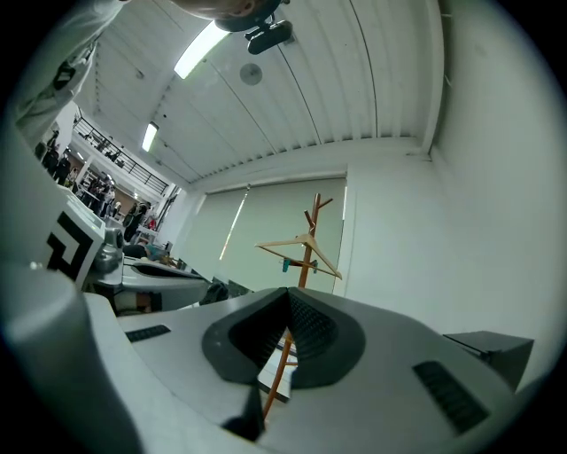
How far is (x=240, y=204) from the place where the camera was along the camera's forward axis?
2.365 m

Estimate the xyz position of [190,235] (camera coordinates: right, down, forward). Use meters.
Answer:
(-2.369, 0.309, 2.883)

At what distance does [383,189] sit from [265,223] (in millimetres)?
1484

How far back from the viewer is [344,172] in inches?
61.24

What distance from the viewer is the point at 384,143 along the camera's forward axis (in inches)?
46.71

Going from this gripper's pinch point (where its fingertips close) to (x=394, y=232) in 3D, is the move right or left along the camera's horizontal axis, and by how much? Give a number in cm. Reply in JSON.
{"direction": "right", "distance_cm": 88.3}

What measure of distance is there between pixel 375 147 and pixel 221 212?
2.755 metres

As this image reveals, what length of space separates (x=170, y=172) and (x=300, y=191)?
4.260 metres

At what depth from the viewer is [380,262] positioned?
893 millimetres

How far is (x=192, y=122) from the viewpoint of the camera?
164.6 cm

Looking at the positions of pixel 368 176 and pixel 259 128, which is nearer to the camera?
pixel 368 176

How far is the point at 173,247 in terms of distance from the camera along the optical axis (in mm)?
2837

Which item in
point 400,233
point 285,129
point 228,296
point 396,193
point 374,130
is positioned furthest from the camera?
point 228,296

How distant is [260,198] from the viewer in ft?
7.098

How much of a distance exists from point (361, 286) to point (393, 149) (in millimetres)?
1445

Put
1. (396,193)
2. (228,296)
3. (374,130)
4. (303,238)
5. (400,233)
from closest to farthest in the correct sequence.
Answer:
(303,238)
(400,233)
(396,193)
(374,130)
(228,296)

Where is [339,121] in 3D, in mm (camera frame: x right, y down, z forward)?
(601, -1155, 1262)

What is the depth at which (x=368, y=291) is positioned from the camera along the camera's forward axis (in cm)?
84.9

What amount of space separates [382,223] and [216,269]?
2.289 metres

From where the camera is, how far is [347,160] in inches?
57.36

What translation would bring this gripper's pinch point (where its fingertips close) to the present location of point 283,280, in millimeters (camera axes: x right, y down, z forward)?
(-27, 574, 1281)

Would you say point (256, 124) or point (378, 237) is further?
point (256, 124)

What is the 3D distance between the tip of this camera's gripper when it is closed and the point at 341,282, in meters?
1.046

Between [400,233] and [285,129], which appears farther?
[285,129]

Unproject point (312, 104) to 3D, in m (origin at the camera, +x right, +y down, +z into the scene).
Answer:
(0.273, -1.288, 1.160)

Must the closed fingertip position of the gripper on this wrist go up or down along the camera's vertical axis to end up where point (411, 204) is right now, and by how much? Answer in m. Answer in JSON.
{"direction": "up", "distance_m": 0.216}

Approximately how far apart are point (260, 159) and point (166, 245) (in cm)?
325.3
